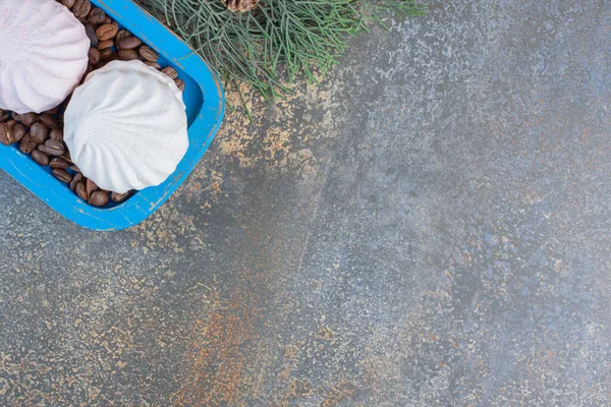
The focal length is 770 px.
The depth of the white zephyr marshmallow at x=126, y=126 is 12.9 in.
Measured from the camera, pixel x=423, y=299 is 17.0 in away.
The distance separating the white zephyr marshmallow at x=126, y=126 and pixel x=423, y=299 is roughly 7.7 in.
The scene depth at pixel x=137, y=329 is 16.8 in.
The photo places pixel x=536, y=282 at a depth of 17.0 in.
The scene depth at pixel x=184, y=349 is 16.8 in.
